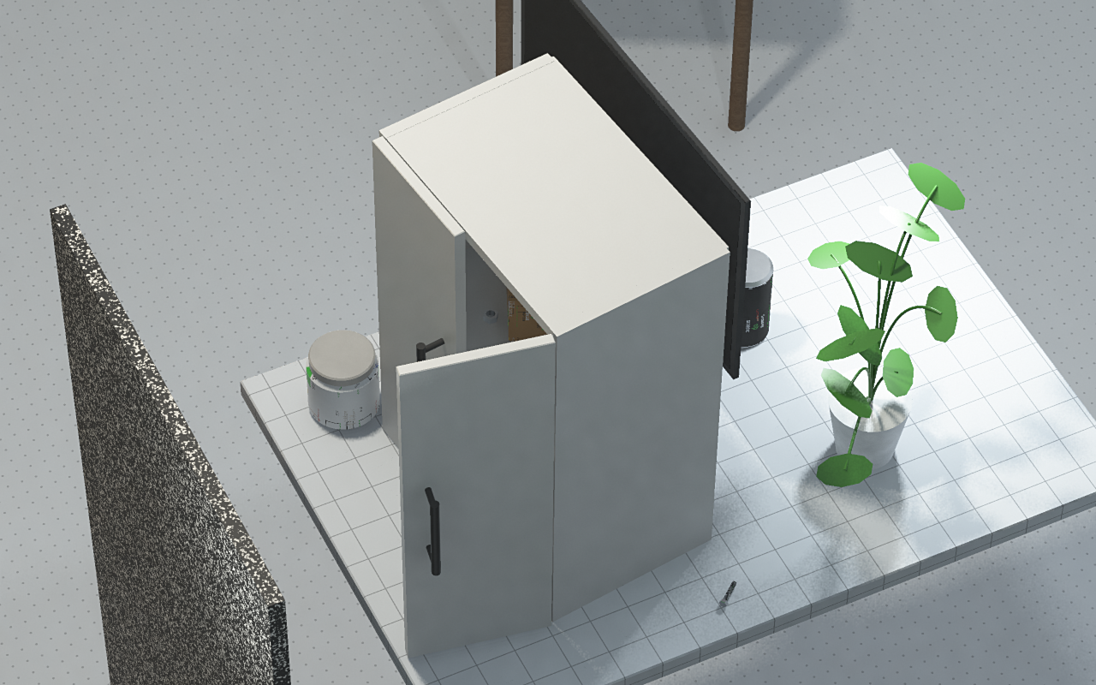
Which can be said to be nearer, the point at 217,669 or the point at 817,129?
the point at 217,669

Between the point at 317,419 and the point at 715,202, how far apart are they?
2.045 feet

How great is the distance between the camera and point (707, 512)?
15.609 ft

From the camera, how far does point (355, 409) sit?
4881mm

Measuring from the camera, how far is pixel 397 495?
484.5 cm

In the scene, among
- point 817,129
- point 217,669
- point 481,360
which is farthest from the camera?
point 817,129

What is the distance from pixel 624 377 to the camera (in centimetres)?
445.8

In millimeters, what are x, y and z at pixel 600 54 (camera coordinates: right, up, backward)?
(63, 345, -4741)

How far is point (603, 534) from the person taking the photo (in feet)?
15.27

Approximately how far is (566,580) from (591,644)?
8.5 centimetres

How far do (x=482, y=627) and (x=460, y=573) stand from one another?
117mm

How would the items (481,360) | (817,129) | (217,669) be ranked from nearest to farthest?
(481,360), (217,669), (817,129)

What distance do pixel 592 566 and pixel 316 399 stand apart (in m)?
0.44

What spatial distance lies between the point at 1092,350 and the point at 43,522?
164.1 cm

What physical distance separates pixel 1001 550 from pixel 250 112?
1.47 meters

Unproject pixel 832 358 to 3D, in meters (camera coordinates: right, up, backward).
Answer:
(0.333, -0.019, -4.638)

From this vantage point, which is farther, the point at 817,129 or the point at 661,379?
the point at 817,129

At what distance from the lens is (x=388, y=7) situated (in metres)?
6.65

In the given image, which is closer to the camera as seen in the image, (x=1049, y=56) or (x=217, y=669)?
(x=217, y=669)

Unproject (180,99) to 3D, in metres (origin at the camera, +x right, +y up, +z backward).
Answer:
(-0.604, 0.399, -6.508)

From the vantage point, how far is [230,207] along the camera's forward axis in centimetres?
635.2

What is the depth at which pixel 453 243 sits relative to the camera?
4.44 metres

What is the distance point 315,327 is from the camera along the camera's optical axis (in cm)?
618.7
